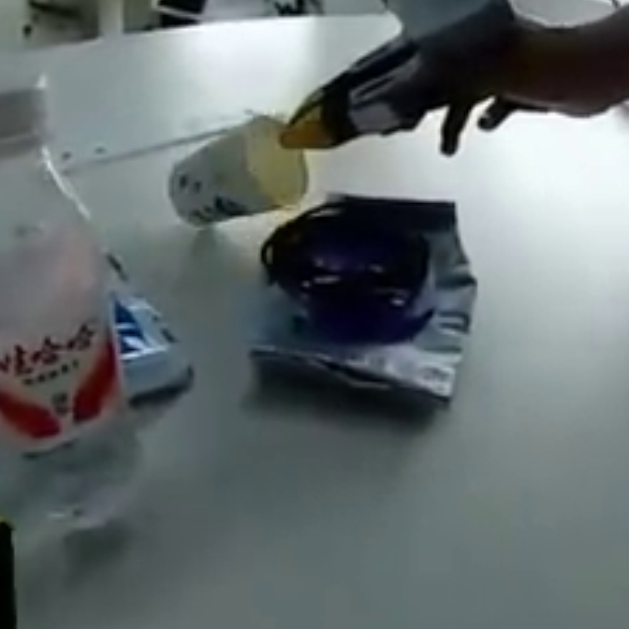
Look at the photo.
Would a person carrying the cup over to the bottle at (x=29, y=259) have to move it toward the right or the left side of the photo? Answer in JSON.
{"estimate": "left"}
Destination is the bottle. Moving the cup there: closer to the camera or farther from the camera? Answer in JSON.
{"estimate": "closer"}
